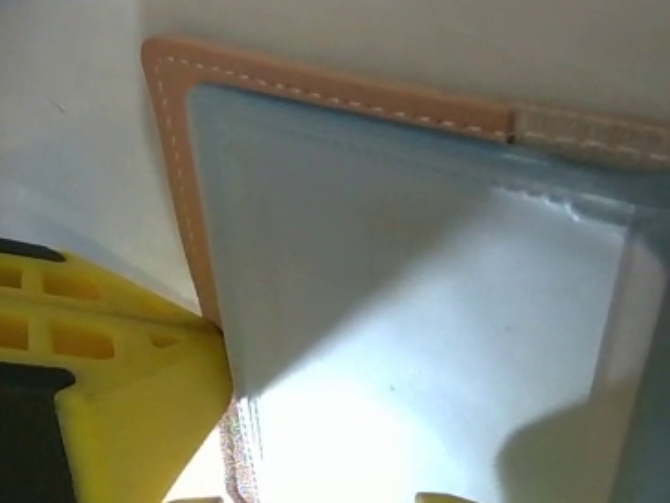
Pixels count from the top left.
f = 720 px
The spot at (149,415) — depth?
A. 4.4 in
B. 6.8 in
A.
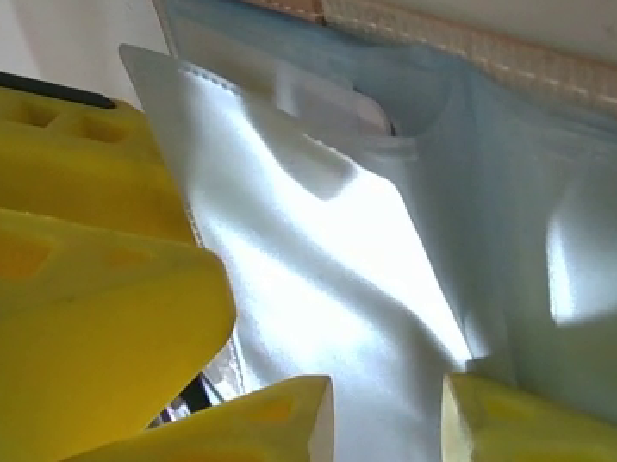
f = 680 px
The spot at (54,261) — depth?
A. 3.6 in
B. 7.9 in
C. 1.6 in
A.
